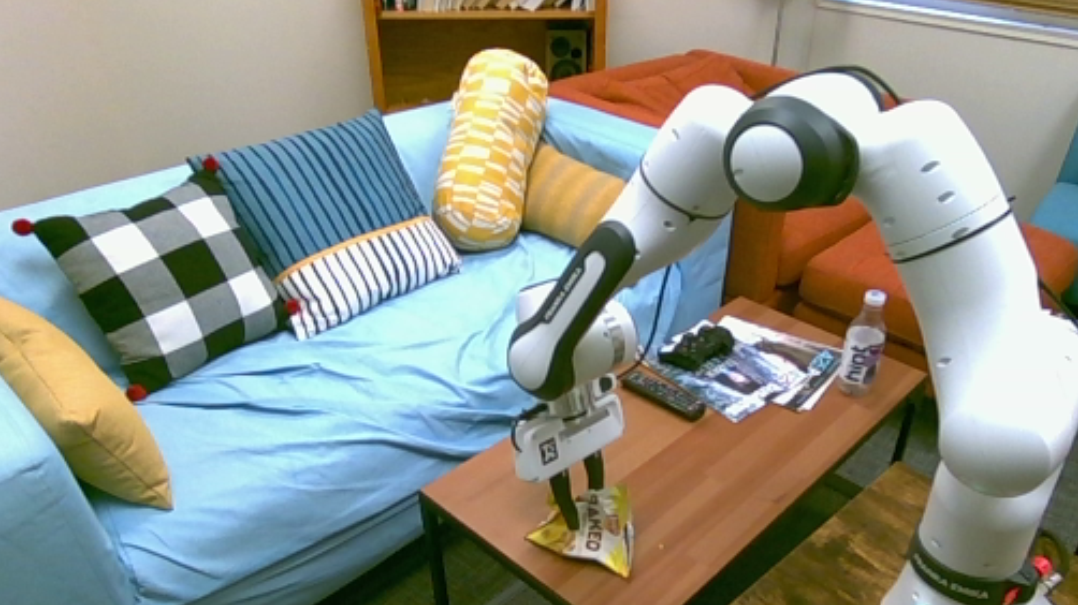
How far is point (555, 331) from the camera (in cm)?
99.1
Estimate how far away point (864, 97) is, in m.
0.806
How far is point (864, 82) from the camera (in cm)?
83.1
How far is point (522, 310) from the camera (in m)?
1.129
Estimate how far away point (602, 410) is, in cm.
123.4
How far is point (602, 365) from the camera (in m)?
1.059
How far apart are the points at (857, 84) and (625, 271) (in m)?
0.294
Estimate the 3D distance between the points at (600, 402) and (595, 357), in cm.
17.6
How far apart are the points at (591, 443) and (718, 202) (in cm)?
43.9
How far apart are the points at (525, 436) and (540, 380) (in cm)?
13.5
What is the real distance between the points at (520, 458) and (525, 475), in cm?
2.4
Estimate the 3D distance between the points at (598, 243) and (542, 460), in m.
0.337
